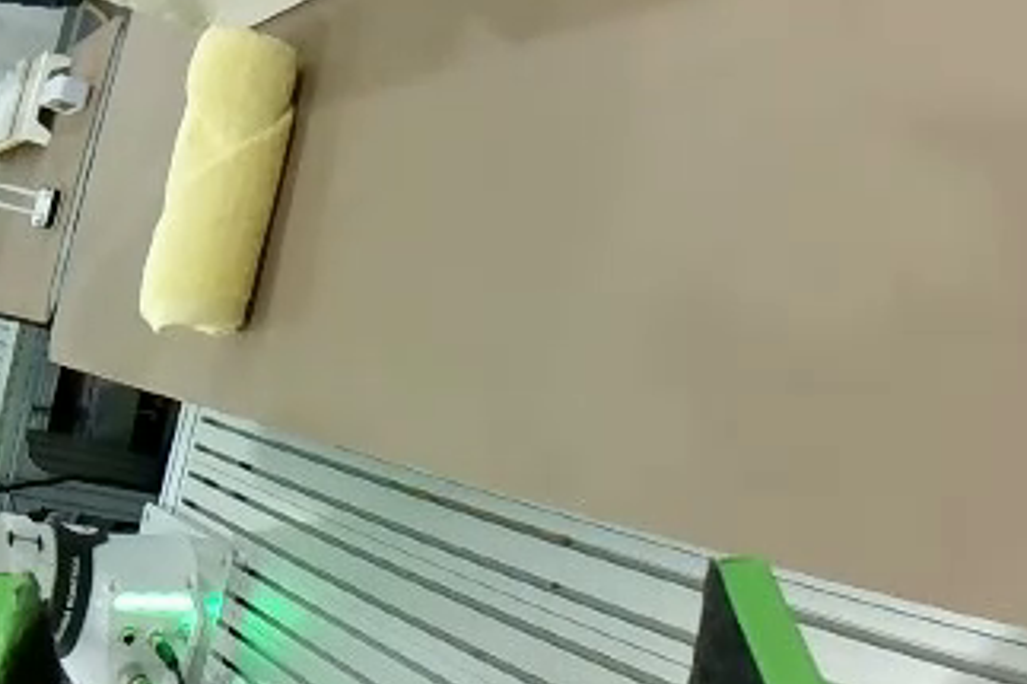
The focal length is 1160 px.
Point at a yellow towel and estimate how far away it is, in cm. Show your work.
Pixel: (201, 268)
Endpoints: (188, 326), (254, 34)
Span in the image = √((254 - 188)² + (326 - 34)²) = 299 px
Physical span ≈ 21.0 cm
Distance = focal length · physical span / span in the image = 1160 · 21.0 / 299 = 81.5 cm
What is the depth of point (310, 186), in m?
0.773
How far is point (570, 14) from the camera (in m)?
0.568
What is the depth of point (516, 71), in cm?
59.9
